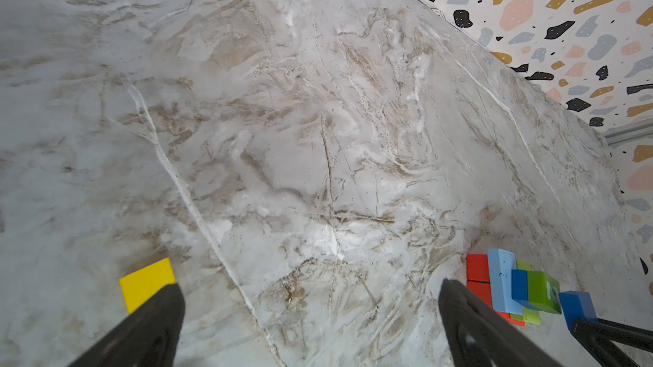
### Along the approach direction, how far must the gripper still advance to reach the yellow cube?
approximately 6.1 cm

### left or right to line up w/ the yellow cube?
left

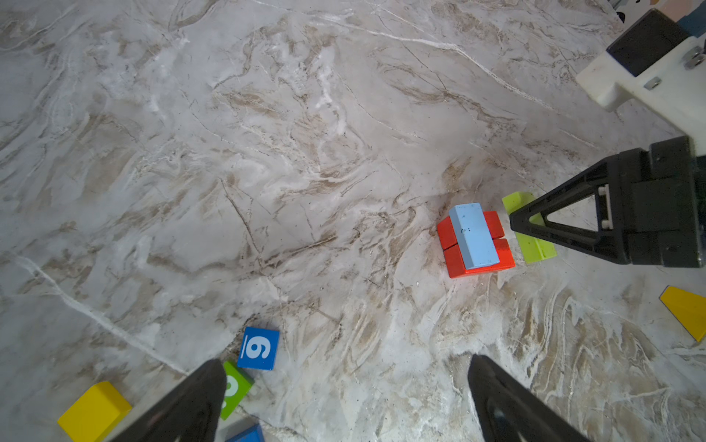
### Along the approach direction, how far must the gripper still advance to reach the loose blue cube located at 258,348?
approximately 9.1 cm

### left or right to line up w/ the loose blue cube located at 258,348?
left

